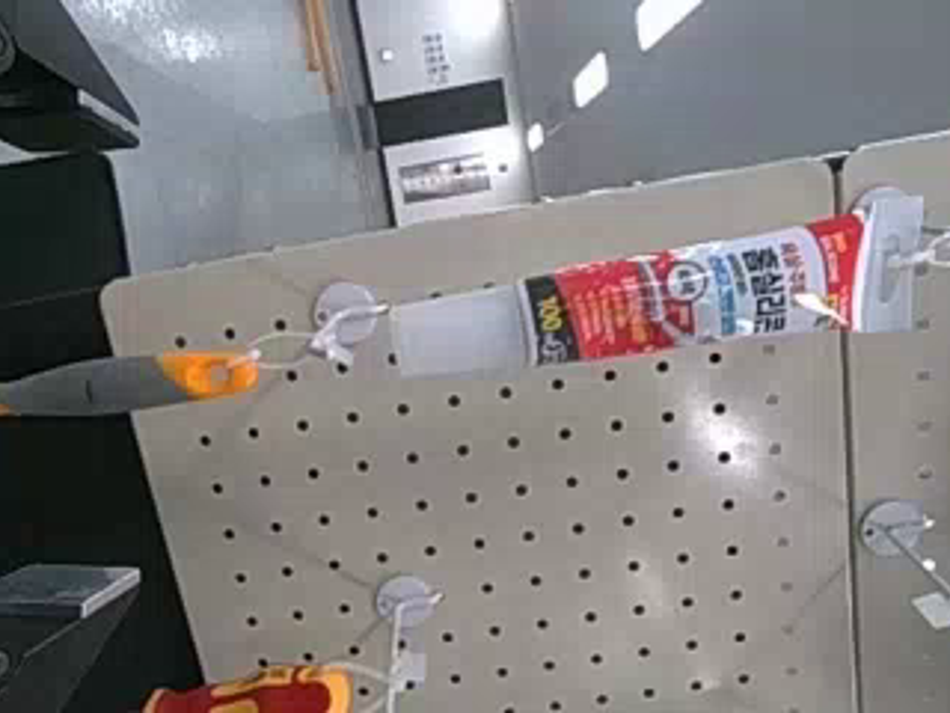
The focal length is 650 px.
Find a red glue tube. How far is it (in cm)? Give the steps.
Position in the image: (808, 277)
Endpoints: (391, 325), (910, 260)
Apparent size = √((910 − 391)² + (325 − 260)²) = 523 px
Physical size ≈ 20.6 cm
Depth = focal length × physical size ÷ apparent size = 650 × 20.6 ÷ 523 = 25.6 cm
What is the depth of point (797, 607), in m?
0.381
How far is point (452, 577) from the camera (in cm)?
38.1
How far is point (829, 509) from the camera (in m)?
0.368
